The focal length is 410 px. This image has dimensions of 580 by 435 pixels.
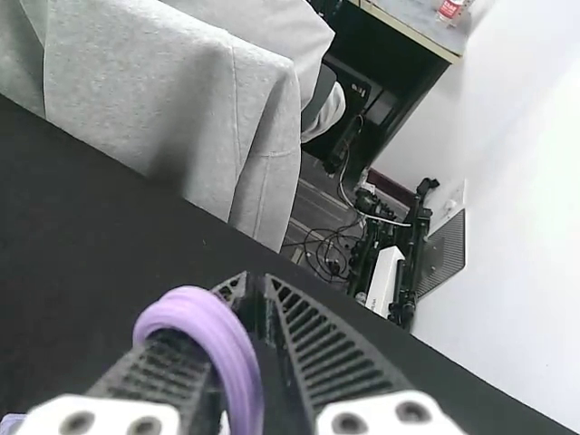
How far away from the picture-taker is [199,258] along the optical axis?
0.45m

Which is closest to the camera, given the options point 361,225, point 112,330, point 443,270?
point 112,330

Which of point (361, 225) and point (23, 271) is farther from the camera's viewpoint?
point (361, 225)

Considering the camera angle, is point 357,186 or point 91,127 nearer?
point 91,127

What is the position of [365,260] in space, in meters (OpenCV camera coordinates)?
(0.259, 0.161, 1.545)

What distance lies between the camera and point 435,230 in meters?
1.50

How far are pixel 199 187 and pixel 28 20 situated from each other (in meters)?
0.27

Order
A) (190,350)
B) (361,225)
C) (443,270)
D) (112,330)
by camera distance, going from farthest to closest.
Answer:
(361,225)
(443,270)
(112,330)
(190,350)

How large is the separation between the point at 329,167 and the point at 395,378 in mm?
1793

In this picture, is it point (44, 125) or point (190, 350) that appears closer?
point (190, 350)

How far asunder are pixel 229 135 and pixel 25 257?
247 millimetres

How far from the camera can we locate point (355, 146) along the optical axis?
1853 mm

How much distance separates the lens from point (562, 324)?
73.9 cm

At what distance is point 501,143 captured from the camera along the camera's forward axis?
1.35 metres

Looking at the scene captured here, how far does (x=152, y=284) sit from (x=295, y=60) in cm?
31.7

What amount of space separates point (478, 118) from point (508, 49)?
0.815 ft

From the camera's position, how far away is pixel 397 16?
128.1cm

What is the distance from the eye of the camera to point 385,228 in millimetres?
1673

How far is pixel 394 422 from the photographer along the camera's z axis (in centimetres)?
7.4

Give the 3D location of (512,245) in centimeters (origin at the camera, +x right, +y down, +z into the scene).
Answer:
(52.6, 6.6, 100.3)

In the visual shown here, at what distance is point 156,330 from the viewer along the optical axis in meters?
0.10

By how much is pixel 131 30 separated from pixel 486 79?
1345mm

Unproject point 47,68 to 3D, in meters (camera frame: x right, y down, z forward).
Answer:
(-0.280, -0.168, 0.459)
